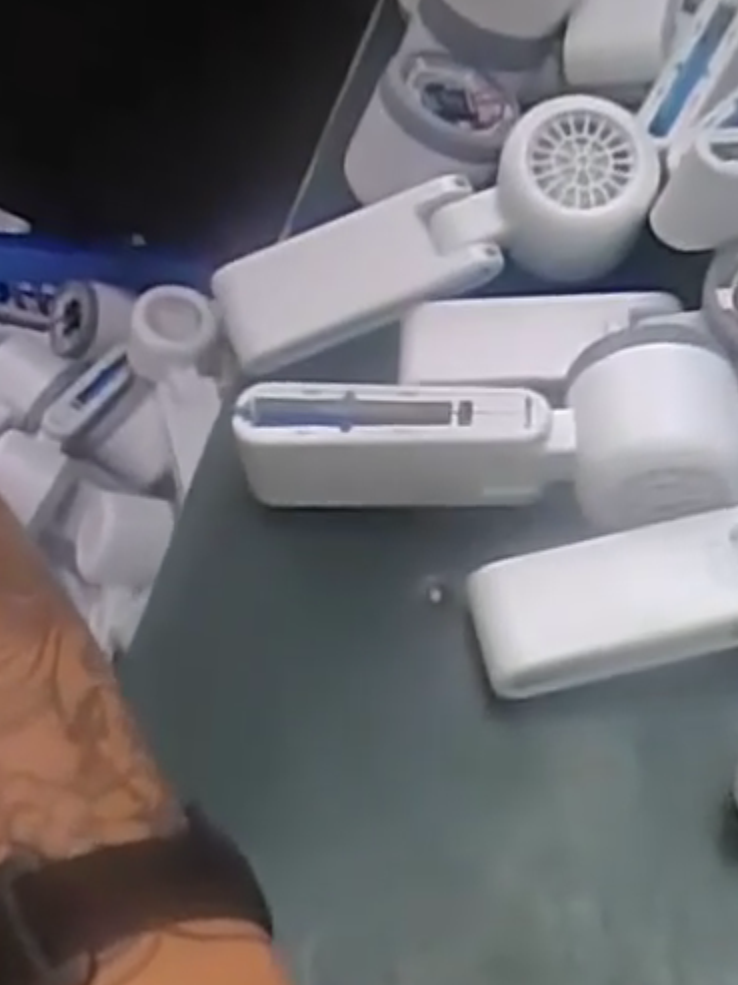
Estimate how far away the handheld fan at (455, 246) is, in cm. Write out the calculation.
Edge pixels: (236, 362), (657, 148)
True span ≈ 17.5 cm
Span in the image = √((657 - 236)² + (362 - 148)²) = 472 px
Focal length ≈ 1280 px
Depth = focal length · true span / span in the image = 1280 · 17.5 / 472 = 47.5 cm
